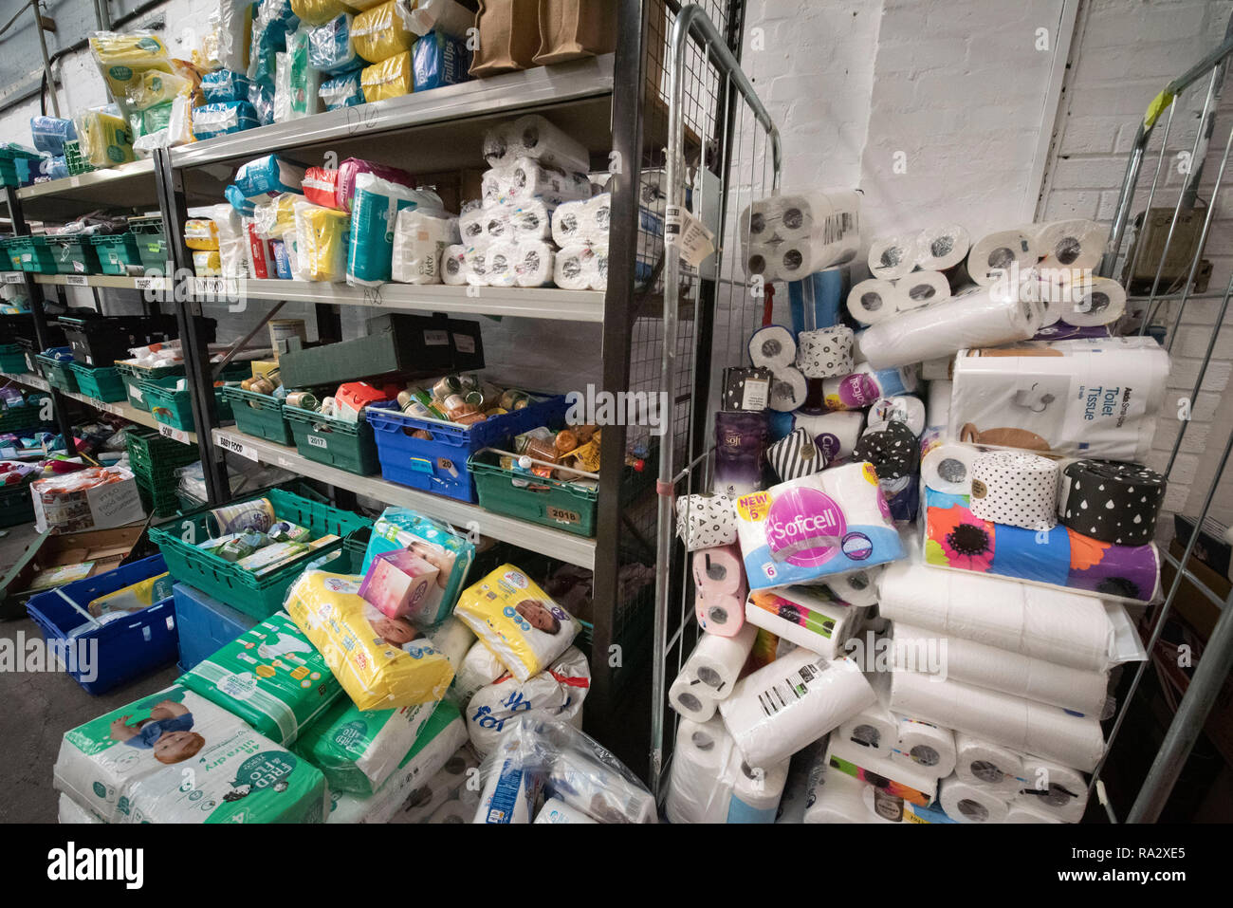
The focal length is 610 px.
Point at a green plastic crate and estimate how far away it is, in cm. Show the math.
Location: (238, 578)
Endpoints: (169, 567), (371, 526)
Span in pixels = √((371 - 169)² + (567 - 526)²) = 206 px
Physical span ≈ 48.2 cm
Distance from the camera = focal length × physical span / span in pixels = 610 × 48.2 / 206 = 142.7 cm
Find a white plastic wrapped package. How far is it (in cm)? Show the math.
Location: (172, 747)
Endpoints: (61, 751), (324, 786)
Span in pixels = √((324 - 61)² + (786 - 751)²) = 265 px
Physical span ≈ 39.5 cm
Distance from the camera = focal length × physical span / span in pixels = 610 × 39.5 / 265 = 90.9 cm
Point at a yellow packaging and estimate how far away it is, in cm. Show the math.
Location: (366, 644)
Endpoints: (292, 583), (436, 699)
Span in pixels = √((436 - 292)² + (699 - 583)²) = 185 px
Physical span ≈ 32.6 cm
Distance from the camera = focal length × physical span / span in pixels = 610 × 32.6 / 185 = 107.5 cm
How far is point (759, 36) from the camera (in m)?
1.34
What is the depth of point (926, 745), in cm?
96.5
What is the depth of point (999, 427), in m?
1.01
